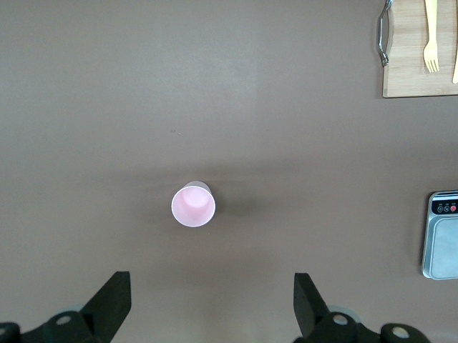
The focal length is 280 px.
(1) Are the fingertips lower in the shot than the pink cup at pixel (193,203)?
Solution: Yes.
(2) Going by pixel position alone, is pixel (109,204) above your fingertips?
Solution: Yes.
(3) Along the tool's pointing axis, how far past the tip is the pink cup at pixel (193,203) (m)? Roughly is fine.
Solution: Close to 0.40 m.
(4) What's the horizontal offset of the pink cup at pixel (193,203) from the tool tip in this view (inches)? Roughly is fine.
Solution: Best guess: 3 in to the left.
